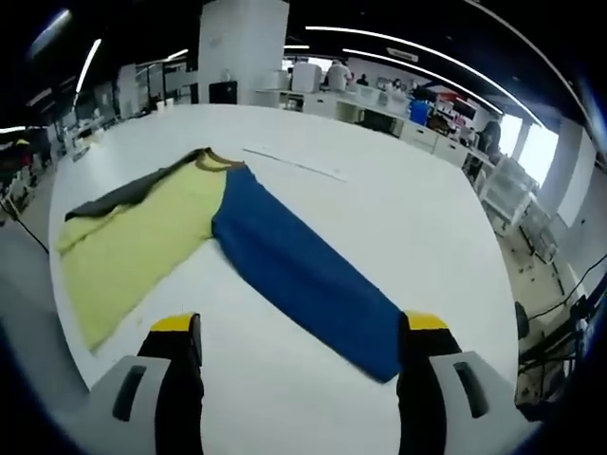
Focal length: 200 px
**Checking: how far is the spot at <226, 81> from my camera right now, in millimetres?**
Roughly 2083 mm.

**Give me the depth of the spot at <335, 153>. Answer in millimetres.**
Roughly 540 mm.

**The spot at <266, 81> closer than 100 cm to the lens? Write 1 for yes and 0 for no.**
0

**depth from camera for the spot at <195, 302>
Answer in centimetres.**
Roughly 19.1 cm.

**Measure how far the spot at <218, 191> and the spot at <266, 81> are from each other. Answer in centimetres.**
Roughly 264.4 cm.

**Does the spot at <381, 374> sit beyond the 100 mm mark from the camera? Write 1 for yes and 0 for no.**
1

